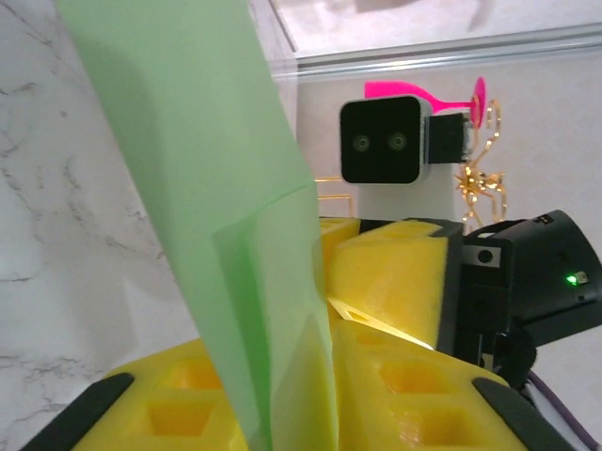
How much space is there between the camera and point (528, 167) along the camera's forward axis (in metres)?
0.66

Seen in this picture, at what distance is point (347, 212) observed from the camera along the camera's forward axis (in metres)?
0.73

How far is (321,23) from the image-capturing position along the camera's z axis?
0.65m

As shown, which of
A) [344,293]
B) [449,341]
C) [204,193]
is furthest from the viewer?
[449,341]

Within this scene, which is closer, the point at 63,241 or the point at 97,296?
the point at 63,241

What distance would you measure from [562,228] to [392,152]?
0.372ft

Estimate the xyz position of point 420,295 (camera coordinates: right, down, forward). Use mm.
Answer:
(35, 21, 106)

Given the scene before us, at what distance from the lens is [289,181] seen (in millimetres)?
85

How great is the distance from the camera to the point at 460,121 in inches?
6.63

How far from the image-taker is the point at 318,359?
86 mm

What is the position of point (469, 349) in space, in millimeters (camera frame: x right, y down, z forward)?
(69, 52, 149)

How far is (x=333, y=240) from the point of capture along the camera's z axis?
0.419ft

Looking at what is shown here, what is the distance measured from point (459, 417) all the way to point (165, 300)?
0.931 ft

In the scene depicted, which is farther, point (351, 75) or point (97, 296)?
point (351, 75)

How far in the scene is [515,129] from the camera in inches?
26.63

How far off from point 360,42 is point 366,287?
2.360ft

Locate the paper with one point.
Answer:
(208, 188)

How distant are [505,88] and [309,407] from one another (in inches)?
30.75
